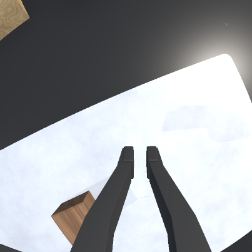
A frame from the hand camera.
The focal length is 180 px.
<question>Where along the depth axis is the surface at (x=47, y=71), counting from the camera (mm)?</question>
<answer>173 mm.</answer>
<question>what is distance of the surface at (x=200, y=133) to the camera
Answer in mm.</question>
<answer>173 mm.</answer>
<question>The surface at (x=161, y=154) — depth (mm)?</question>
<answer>171 mm.</answer>
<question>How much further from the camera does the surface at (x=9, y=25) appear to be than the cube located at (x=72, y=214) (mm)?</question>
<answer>27 mm.</answer>
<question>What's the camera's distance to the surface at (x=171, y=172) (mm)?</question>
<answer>171 mm.</answer>
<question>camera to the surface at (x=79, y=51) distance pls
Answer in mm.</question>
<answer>175 mm.</answer>
